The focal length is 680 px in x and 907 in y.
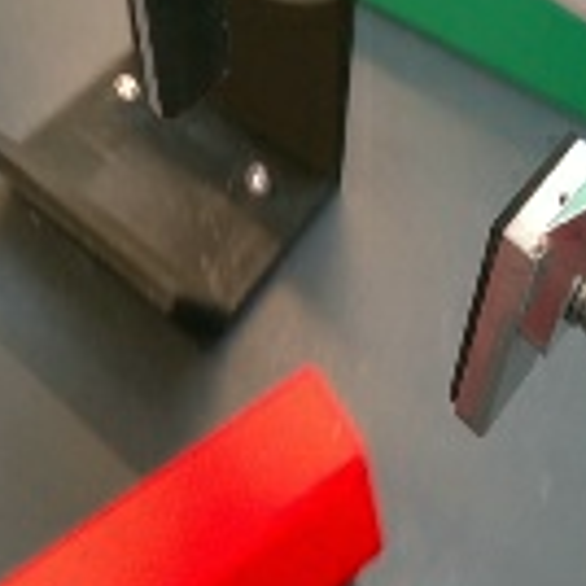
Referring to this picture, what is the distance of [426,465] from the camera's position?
231 mm

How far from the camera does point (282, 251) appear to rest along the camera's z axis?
0.27 m

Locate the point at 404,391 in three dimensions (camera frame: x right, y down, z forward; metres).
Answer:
(0.040, 0.027, 0.247)

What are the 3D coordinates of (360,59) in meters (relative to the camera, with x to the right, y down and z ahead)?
(0.034, -0.088, 0.350)

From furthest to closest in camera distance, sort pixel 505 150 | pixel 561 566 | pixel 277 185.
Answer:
pixel 505 150, pixel 277 185, pixel 561 566

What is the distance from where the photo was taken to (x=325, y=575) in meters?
0.18

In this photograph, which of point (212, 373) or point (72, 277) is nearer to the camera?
point (212, 373)

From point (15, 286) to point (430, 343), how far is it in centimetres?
16.2

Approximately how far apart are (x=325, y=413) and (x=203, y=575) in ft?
0.15

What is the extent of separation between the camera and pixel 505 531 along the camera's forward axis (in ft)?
0.72

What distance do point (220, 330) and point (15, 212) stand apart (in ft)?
0.33

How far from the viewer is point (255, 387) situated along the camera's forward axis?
0.806 ft

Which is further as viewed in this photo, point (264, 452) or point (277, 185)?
point (277, 185)

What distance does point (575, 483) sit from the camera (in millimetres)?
229

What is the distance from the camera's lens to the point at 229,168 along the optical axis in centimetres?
29.4

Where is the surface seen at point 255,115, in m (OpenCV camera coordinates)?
(-0.016, -0.058, 0.304)

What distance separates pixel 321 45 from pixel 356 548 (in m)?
0.15

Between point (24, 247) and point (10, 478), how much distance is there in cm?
8.2

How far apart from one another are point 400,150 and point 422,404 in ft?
0.34

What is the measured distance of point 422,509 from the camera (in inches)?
8.78

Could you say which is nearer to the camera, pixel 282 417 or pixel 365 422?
pixel 282 417

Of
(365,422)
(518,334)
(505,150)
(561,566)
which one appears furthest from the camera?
(505,150)

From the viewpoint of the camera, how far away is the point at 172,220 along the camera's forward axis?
0.910 feet
